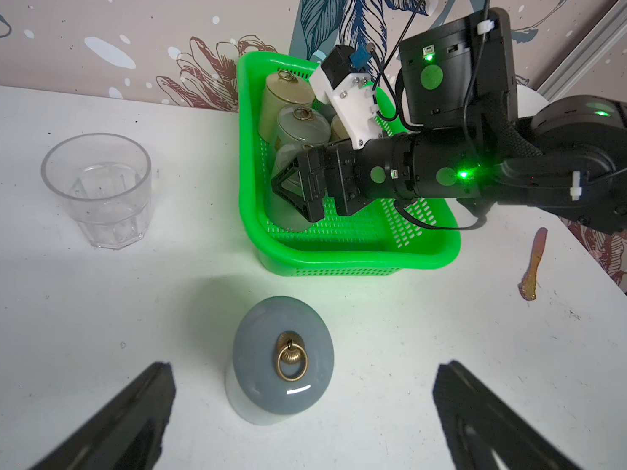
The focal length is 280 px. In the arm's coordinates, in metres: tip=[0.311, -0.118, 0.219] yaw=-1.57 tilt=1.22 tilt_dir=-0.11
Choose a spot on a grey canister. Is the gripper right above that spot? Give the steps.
Grey canister: pixel (281, 365)
Where the gripper would land: (234, 439)
Offset right in the image ≈ 0.016 m
Offset up in the image ≈ 0.032 m
Image right, in the arm's axes = (cos(yaw), sin(yaw)) = (cos(-1.57), sin(-1.57)) = (0.001, -1.000)
Image up, in the arm's axes = (-sin(yaw), cos(yaw)) = (1.000, 0.001)
Move = offset right * image right + offset up * image up = 0.016 * (0.001, -1.000) + 0.032 * (1.000, 0.001) = (0.032, -0.016) m
Target = tip + move = (0.311, -0.118) + (0.032, -0.016) = (0.343, -0.134) m
Distance to move = sqrt(0.032^2 + (-0.016)^2) = 0.036 m
Lined up (within 0.02 m)? 0.036 >= 0.02, so no
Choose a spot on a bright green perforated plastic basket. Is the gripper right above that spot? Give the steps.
Bright green perforated plastic basket: pixel (371, 242)
Where the gripper would land: (234, 439)
Offset right in the image ≈ 0.162 m
Offset up in the image ≈ 0.222 m
Image right, in the arm's axes = (cos(yaw), sin(yaw)) = (cos(-1.57), sin(-1.57)) = (0.001, -1.000)
Image up, in the arm's axes = (-sin(yaw), cos(yaw)) = (1.000, 0.001)
Move = offset right * image right + offset up * image up = 0.162 * (0.001, -1.000) + 0.222 * (1.000, 0.001) = (0.222, -0.162) m
Target = tip + move = (0.311, -0.118) + (0.222, -0.162) = (0.533, -0.280) m
Distance to move = sqrt(0.222^2 + (-0.162)^2) = 0.275 m
Lined up (within 0.02 m)? 0.275 >= 0.02, so no
